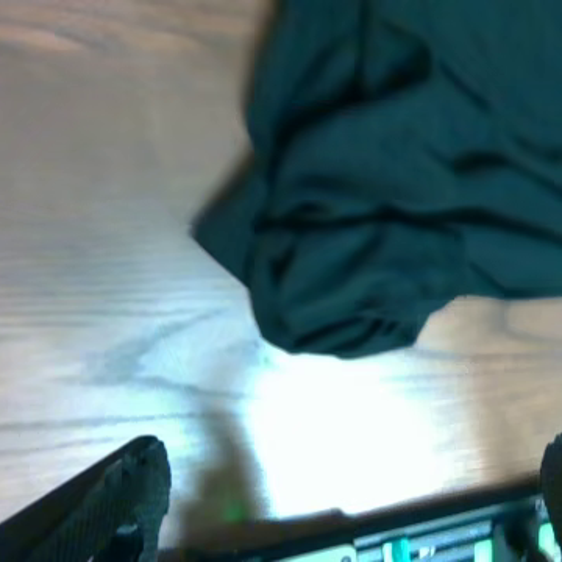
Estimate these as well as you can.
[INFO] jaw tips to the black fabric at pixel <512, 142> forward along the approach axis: 32.9 cm
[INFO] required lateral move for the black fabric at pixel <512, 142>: right
